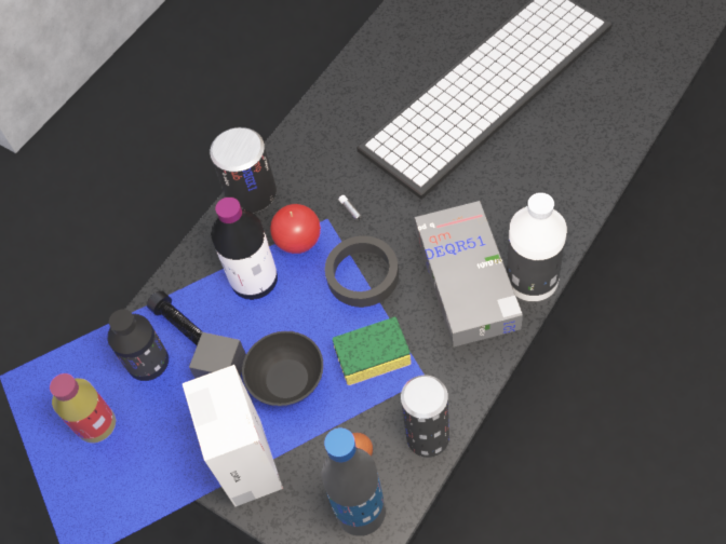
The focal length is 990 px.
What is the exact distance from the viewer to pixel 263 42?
2.411 m

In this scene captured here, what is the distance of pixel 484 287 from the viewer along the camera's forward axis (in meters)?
1.274

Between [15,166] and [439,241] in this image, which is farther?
[15,166]

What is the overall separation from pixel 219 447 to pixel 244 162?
16.78 inches

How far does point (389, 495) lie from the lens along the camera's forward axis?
118.8 cm

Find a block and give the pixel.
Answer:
(216, 355)

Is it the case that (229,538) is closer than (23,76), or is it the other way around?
(229,538)

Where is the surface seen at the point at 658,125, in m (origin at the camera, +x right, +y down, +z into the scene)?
(0.432, -0.214, 1.432)

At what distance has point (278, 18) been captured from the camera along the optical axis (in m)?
2.448

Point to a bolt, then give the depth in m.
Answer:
(173, 315), 1.314 m

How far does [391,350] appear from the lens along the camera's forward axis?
49.06 inches

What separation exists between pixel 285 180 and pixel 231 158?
0.422 feet

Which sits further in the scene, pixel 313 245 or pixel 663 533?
pixel 663 533

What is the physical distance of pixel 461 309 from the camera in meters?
1.261

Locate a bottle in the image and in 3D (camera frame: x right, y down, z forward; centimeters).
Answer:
(243,250), at (-14.9, -2.6, 123.8)

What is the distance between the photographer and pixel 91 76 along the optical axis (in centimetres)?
240.4

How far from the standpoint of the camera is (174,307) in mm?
1325

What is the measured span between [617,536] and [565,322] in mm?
433

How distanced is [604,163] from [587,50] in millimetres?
216

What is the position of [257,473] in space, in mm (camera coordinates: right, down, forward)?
(-121, 231, 1136)
